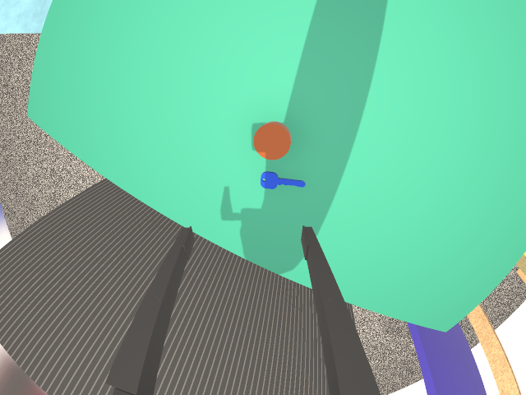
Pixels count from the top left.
Input: how far ahead of the gripper tips is the cylinder at x=272, y=141 along its axis
Answer in mm. A rough figure will do.
Output: 100 millimetres
Input: Moving forward 70 millimetres along where it's aimed, does the hand stay short of the key at x=276, y=181? True or false?
Output: true
Input: Sideways move to line up with the cylinder at x=272, y=141, please. Answer in mm. A rough figure will do.
Output: right 20 millimetres
Input: How far does the key at x=276, y=181 sit to either side of the jaws? Answer in mm. A rough figure will do.
Output: right 26 millimetres
Input: left or right of the jaws: the surface at x=232, y=25
Output: left
